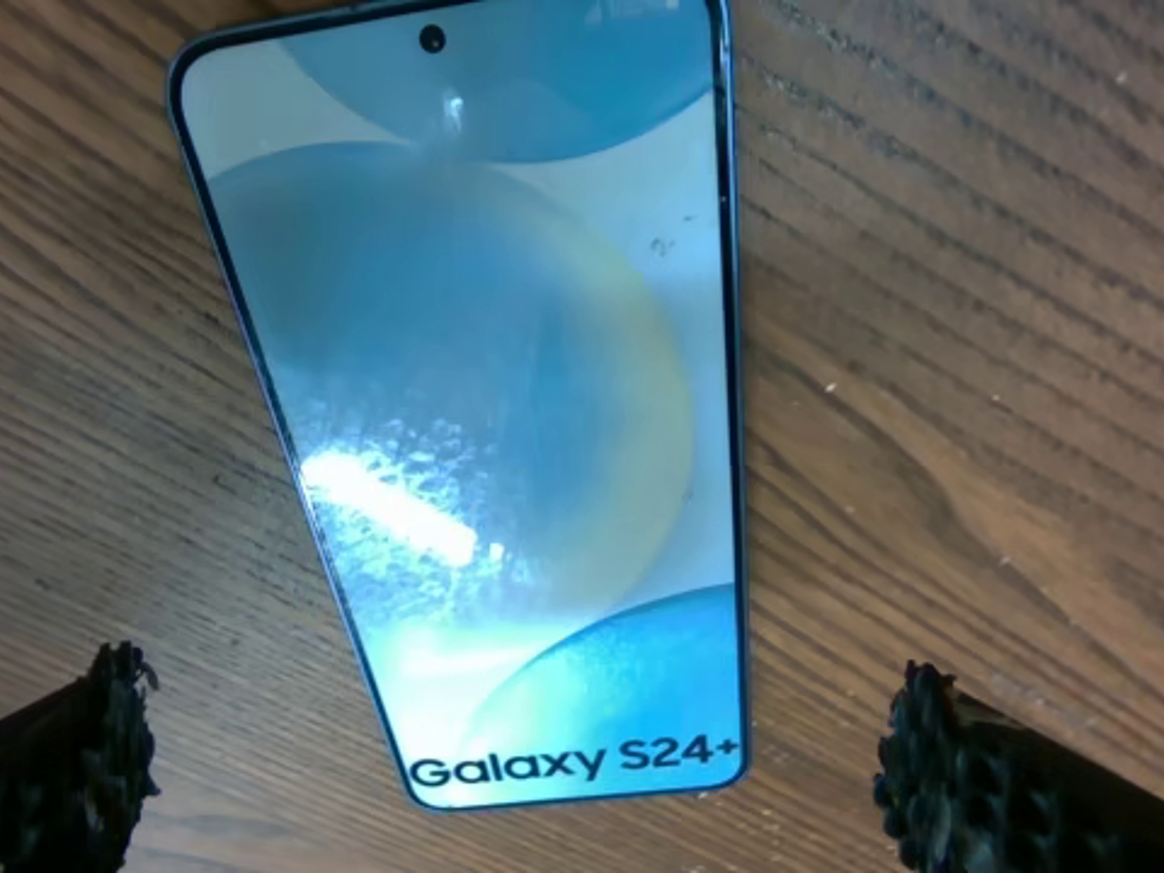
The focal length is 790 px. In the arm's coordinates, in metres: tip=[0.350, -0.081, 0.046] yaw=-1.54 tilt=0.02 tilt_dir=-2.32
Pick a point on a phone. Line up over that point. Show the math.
Phone: at (459, 153)
Where the gripper would land: (519, 511)
Error right in the image ≈ -0.009 m
Error up in the image ≈ 0.059 m
Image right, in the arm's axes = (cos(yaw), sin(yaw)) = (cos(-1.54), sin(-1.54)) = (0.031, -1.000)
Image up, in the arm's axes = (-sin(yaw), cos(yaw)) = (1.000, 0.031)
Move = error right × image right + error up × image up = -0.009 × (0.031, -1.000) + 0.059 × (1.000, 0.031) = (0.059, 0.011) m
New position = tip + move = (0.350, -0.081) + (0.059, 0.011) = (0.409, -0.070) m
Length of the move = √(0.059² + 0.011²) = 0.060 m
Lined up already (within 0.02 m)? 0.060 ≥ 0.02, so no
